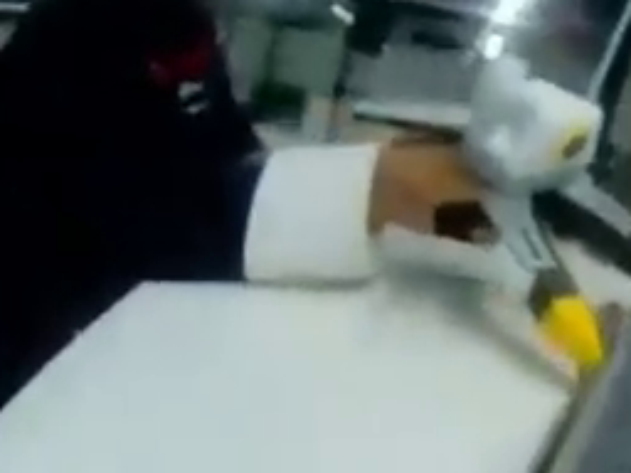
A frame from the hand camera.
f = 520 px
What is the depth value of the point at x=70, y=370? No need to be exact.
25 cm
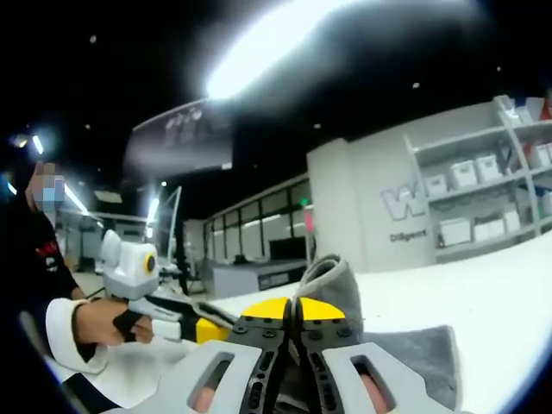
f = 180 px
What is the depth value of the point at x=193, y=223? No need to be exact.
525 cm
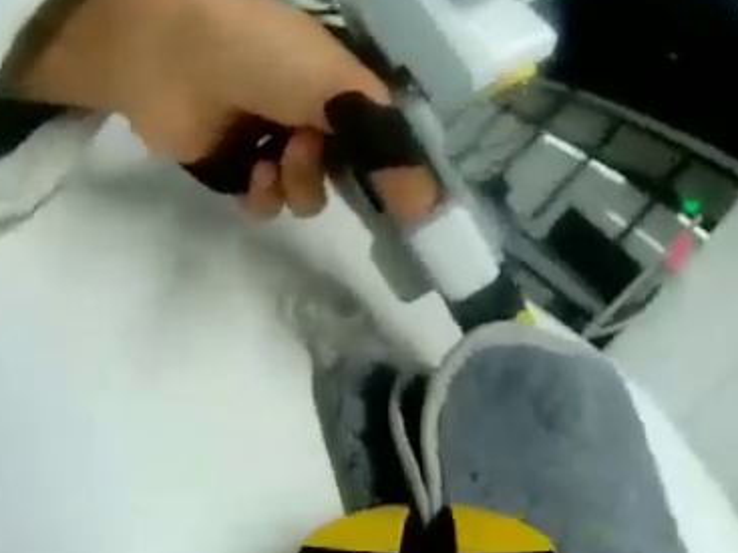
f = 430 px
What is the depth value of the point at x=366, y=445? No need to be exact.
14 cm
